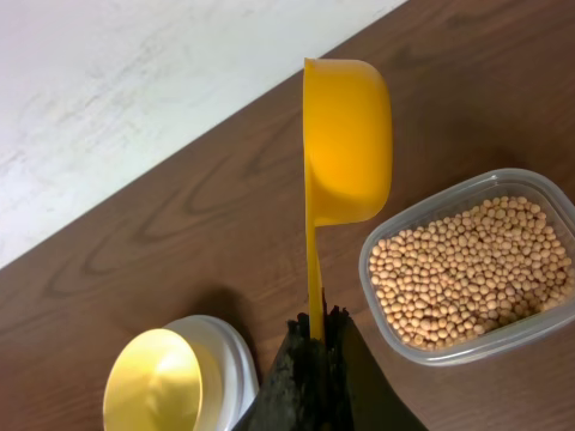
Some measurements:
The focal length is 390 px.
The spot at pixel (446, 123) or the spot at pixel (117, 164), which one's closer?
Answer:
The spot at pixel (446, 123).
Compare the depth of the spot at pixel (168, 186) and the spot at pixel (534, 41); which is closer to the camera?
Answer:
The spot at pixel (534, 41).
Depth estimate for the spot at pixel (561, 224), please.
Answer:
About 26.5 cm.
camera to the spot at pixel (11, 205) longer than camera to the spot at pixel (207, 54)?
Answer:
Yes.
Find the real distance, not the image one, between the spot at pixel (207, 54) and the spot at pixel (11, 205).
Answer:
About 37.9 cm.
